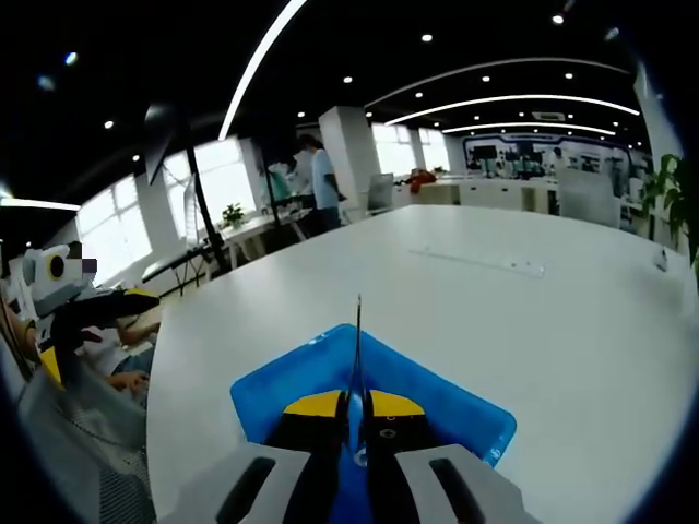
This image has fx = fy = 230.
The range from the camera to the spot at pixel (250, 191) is 374.4cm.
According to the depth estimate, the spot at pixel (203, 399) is 20.2cm from the camera.
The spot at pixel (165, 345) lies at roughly 32.1cm from the camera.
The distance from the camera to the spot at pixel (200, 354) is 28.6cm.
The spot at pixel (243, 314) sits 38.3cm from the camera.
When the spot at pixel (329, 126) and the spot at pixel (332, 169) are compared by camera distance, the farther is the spot at pixel (329, 126).
